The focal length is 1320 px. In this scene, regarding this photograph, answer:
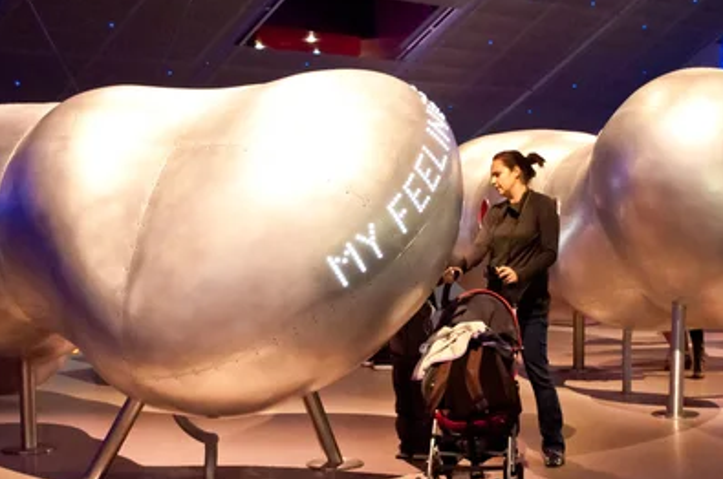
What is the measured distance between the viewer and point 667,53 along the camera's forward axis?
2576 cm

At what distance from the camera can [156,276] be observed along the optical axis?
20.4ft

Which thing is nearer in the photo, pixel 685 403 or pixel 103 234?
pixel 103 234

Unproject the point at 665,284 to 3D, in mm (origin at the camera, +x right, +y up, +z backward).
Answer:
(2117, -313, -9176)

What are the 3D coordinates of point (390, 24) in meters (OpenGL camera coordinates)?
(0.50, 3.65, -22.35)

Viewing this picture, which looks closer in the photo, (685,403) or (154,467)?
(154,467)

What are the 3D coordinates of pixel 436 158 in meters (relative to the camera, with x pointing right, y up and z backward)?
(0.38, 0.41, -6.68)

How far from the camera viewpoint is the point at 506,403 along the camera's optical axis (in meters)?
6.70

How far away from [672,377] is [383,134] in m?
3.96

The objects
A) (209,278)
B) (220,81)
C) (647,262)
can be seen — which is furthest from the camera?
(220,81)

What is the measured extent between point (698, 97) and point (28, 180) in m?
4.64

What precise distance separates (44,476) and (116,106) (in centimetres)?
217

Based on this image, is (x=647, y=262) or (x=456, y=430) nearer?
(x=456, y=430)

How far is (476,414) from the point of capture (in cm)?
674

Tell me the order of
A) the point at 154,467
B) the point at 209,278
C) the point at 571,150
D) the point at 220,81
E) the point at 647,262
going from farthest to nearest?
the point at 220,81 → the point at 571,150 → the point at 647,262 → the point at 154,467 → the point at 209,278

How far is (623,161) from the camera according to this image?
29.8 ft

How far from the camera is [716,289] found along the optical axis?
29.7 feet

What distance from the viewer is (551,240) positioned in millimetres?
7452

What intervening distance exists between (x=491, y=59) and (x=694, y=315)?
46.4ft

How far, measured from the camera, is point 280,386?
649 centimetres

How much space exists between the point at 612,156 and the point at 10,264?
427 centimetres

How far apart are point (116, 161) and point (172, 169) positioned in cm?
32

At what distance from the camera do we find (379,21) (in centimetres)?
2246
